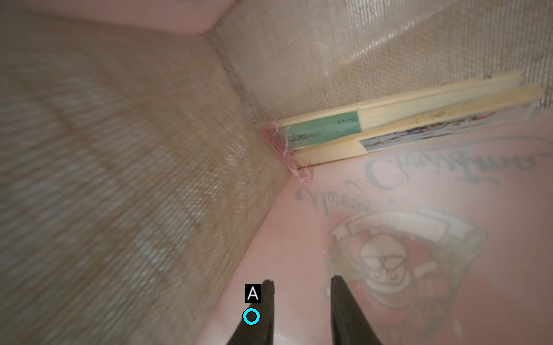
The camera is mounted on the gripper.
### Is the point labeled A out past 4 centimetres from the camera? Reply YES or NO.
YES

